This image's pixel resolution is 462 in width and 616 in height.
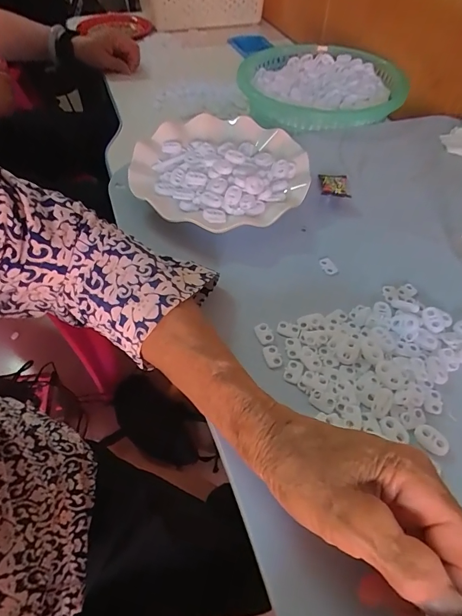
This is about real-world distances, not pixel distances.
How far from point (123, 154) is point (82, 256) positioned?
0.638m

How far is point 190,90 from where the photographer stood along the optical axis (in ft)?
2.481

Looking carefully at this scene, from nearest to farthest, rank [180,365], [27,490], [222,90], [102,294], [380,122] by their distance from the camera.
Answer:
[180,365]
[102,294]
[27,490]
[380,122]
[222,90]

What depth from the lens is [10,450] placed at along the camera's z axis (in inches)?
12.99

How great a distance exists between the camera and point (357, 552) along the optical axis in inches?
6.61

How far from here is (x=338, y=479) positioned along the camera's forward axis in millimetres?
178

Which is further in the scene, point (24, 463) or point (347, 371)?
point (24, 463)

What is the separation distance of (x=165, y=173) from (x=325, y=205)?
0.173 m

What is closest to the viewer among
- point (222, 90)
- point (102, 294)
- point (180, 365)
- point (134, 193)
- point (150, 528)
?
point (180, 365)

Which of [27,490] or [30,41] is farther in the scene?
[30,41]

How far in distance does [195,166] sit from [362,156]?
21.4 cm

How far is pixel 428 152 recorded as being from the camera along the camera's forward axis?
0.475 m

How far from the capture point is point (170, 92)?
729mm

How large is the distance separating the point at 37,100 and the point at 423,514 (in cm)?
107.6

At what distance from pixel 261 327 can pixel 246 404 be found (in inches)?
4.09

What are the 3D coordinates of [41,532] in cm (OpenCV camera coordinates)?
(-15.5, 18.4, 31.4)

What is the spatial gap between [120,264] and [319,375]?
0.170m

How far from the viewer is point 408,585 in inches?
6.26

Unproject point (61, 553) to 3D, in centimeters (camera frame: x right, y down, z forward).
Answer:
(-14.8, 21.4, 33.5)

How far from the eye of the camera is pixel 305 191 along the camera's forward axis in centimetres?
38.8

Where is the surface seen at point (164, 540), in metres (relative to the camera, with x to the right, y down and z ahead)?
(-0.075, 0.259, 0.426)

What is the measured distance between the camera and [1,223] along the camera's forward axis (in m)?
0.236

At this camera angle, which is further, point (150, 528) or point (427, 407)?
point (150, 528)
